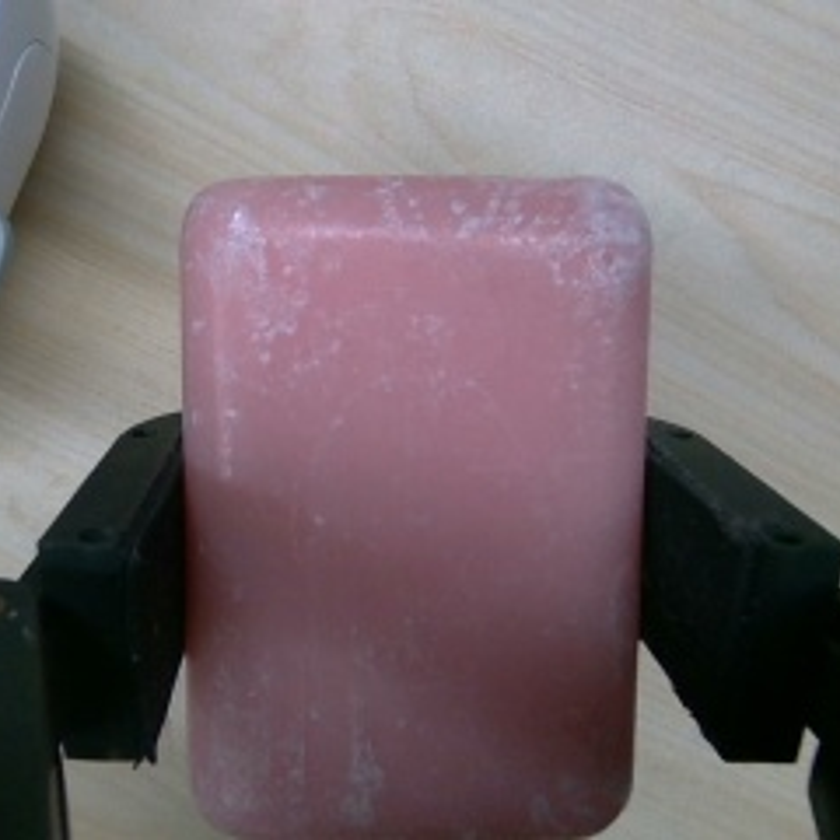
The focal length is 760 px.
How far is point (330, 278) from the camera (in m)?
0.079
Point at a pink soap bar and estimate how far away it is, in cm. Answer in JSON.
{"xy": [418, 306], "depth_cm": 7.9}
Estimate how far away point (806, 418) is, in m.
0.176
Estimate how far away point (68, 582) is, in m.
0.070
